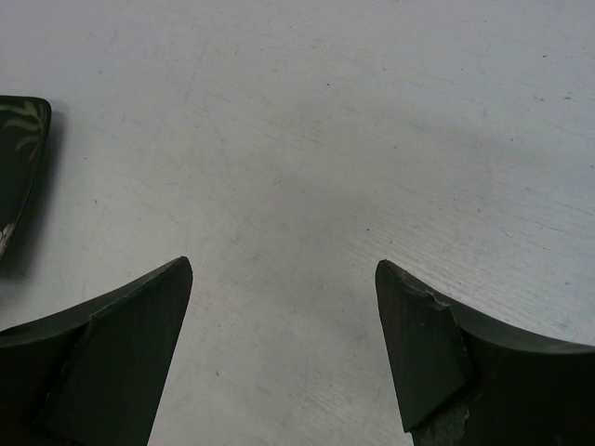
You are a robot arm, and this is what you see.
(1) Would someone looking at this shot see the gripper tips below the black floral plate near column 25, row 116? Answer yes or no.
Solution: yes
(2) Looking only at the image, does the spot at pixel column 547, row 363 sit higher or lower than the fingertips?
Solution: lower
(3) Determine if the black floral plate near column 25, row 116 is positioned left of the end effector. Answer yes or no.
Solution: yes
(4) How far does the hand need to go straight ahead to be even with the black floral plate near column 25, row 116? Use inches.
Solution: 8.3
